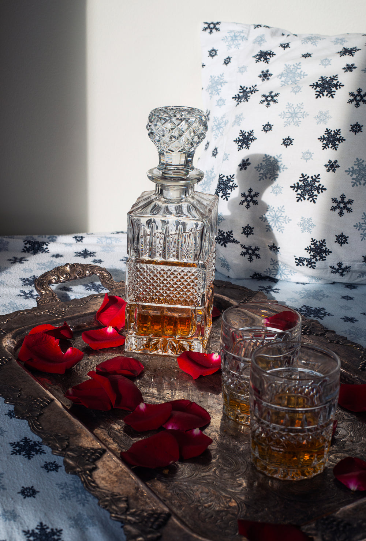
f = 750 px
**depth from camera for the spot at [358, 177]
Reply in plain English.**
Measured from the camera, the spot at [358, 177] is 92.1 centimetres away.

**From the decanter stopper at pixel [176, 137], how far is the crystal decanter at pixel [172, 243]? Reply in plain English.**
The direct distance between the decanter stopper at pixel [176, 137] and the crystal decanter at pixel [172, 243] works out to 10.0 centimetres.

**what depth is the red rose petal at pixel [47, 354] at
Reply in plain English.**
Seen from the camera, the red rose petal at pixel [47, 354] lies at a depth of 71.4 centimetres.

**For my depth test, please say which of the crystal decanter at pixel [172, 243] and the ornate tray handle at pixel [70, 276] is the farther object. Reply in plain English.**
Comparing how far the crystal decanter at pixel [172, 243] and the ornate tray handle at pixel [70, 276] are from the camera, the farther is the ornate tray handle.

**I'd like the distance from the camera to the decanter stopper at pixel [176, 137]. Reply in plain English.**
Along the camera's viewing axis, the decanter stopper at pixel [176, 137] is 68.9 centimetres out.

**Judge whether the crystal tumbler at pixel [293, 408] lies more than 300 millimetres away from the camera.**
Yep

